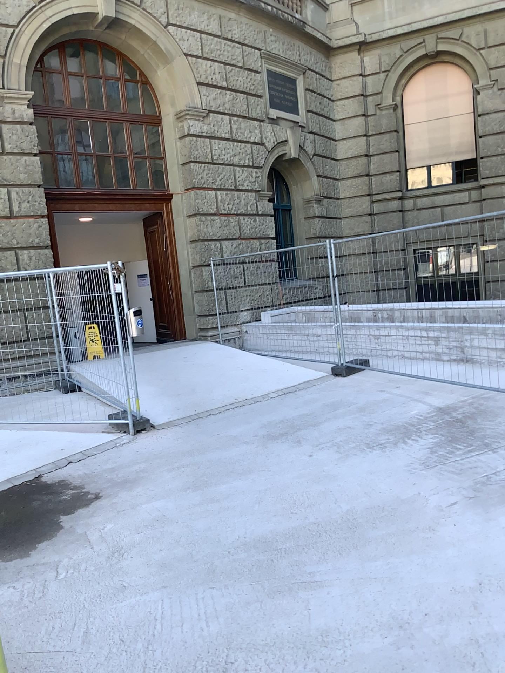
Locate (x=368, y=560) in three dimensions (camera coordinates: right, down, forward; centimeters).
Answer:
(65, 127, 309)

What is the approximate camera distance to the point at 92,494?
4598 millimetres

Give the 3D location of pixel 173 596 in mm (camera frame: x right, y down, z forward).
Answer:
(-412, 1417, 2959)

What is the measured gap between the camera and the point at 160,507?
419 centimetres

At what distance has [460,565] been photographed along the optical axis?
293 cm

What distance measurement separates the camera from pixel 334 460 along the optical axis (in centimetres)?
476

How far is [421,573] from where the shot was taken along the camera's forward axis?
2896mm

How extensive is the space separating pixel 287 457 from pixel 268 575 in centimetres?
196

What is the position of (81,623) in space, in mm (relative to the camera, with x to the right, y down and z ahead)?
(-861, 1492, 2836)

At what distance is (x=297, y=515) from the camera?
3.78m

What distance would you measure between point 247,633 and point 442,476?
2.12 meters

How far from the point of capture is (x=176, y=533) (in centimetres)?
372

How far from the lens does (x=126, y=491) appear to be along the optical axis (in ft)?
15.1

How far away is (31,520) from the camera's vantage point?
425 centimetres
